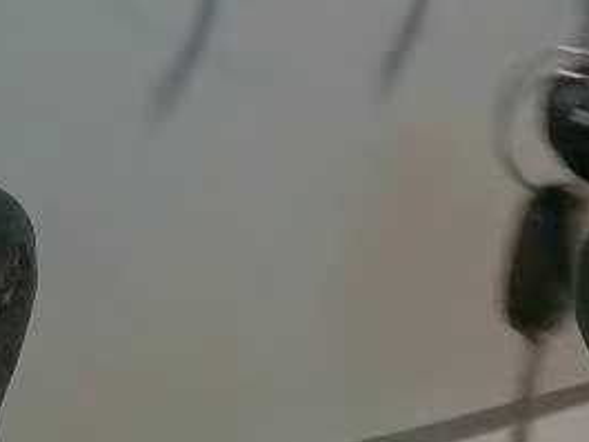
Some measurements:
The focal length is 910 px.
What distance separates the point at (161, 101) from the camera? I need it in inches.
I'd say 9.0 in.
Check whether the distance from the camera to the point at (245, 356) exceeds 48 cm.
No
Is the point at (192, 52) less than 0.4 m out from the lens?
Yes
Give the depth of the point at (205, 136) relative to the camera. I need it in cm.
Estimated at 23.5 cm.
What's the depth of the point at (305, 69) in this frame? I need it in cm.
Roughly 24.0 cm.
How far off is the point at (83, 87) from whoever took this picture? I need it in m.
Estimated at 0.219 m.
